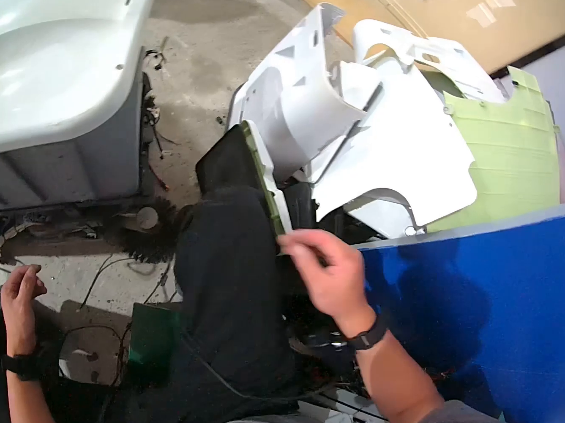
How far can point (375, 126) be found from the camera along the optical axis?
523 millimetres

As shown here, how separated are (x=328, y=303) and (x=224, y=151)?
1.725 feet

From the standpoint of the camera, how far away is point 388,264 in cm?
52.1

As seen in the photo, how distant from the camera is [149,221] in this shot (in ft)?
2.019

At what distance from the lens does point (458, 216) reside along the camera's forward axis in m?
0.457

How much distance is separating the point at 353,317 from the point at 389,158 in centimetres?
32.9

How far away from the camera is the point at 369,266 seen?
1.906 ft

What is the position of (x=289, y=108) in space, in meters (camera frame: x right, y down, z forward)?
(0.015, -0.230, 0.549)

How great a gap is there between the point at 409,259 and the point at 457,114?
30.6 cm

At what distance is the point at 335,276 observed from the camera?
0.271 m

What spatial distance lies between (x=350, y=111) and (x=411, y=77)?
0.181 m

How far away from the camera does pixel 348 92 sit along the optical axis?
57.2 cm

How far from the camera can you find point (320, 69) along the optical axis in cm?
46.8

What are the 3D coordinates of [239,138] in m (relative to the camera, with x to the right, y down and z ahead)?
(-0.108, -0.187, 0.643)

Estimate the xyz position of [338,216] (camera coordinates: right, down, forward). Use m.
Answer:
(0.135, 0.013, 0.623)

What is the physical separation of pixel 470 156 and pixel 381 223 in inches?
11.48

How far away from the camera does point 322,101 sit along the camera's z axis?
0.472 meters
